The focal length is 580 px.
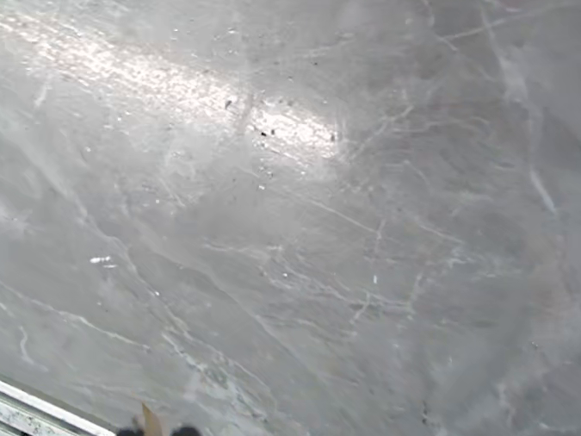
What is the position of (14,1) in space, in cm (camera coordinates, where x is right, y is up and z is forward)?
(-11.5, 8.5, 21.7)

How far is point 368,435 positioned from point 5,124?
23.9cm

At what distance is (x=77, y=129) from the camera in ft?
0.821

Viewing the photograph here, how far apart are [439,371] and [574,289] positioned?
0.068 m

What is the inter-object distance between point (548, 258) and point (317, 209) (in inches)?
3.53

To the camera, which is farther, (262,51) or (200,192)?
(200,192)

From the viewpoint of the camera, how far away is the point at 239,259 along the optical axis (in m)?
0.284

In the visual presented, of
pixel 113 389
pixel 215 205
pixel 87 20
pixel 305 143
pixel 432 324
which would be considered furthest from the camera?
pixel 113 389

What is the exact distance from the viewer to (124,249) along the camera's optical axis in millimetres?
287

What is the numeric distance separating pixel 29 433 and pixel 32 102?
23.6cm

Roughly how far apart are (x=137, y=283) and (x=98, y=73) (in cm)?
11.0

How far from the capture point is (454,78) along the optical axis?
22.9 centimetres

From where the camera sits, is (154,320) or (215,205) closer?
(215,205)

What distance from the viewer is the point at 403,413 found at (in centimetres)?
32.8

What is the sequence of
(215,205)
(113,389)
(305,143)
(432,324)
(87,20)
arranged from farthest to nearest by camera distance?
(113,389), (432,324), (215,205), (305,143), (87,20)

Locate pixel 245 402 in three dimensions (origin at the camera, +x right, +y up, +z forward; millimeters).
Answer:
(-28, -93, 339)

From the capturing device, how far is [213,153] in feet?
0.828

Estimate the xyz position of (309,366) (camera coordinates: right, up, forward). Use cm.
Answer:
(0.5, -6.8, 31.8)

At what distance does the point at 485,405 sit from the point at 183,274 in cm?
15.1

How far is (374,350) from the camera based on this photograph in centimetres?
30.7

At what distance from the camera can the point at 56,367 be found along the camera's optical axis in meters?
0.344

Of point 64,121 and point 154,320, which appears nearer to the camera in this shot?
point 64,121

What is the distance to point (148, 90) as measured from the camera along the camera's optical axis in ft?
0.778
